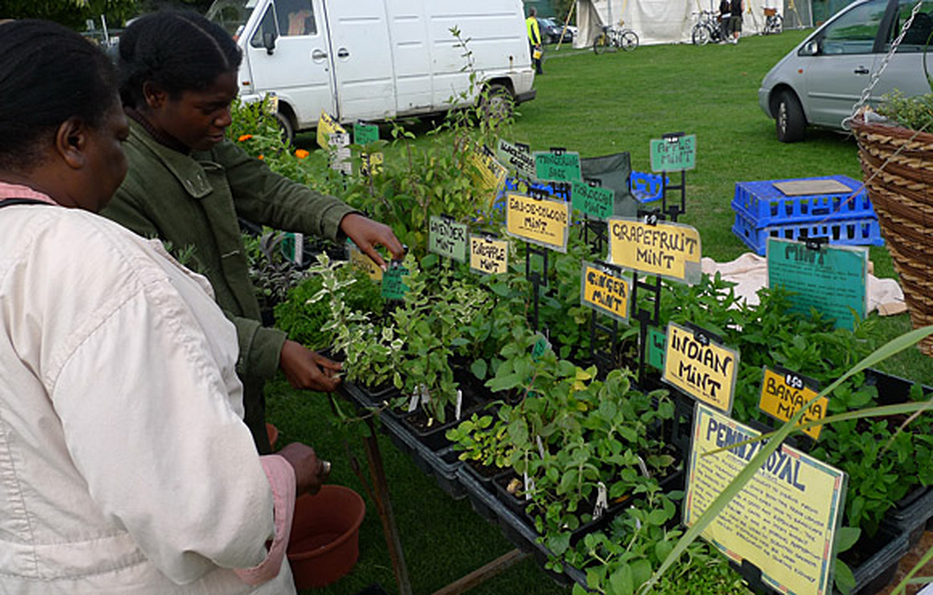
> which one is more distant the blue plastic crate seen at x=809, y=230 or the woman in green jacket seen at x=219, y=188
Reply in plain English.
The blue plastic crate, it's more distant.
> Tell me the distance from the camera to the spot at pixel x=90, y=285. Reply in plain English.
It's 129 centimetres away.
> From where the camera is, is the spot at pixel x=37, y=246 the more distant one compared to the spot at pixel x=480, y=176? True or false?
false
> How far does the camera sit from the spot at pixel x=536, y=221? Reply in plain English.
That's 219 centimetres.
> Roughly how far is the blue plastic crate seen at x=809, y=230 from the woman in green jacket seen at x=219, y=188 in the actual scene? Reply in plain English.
Approximately 294 centimetres.
